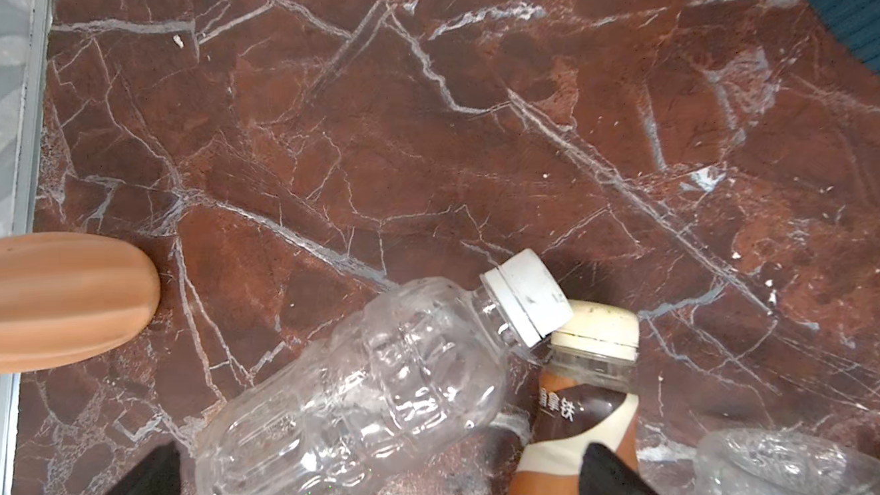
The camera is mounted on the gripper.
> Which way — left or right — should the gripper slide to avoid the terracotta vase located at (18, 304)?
right
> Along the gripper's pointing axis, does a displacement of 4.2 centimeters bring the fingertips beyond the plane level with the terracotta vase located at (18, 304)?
no
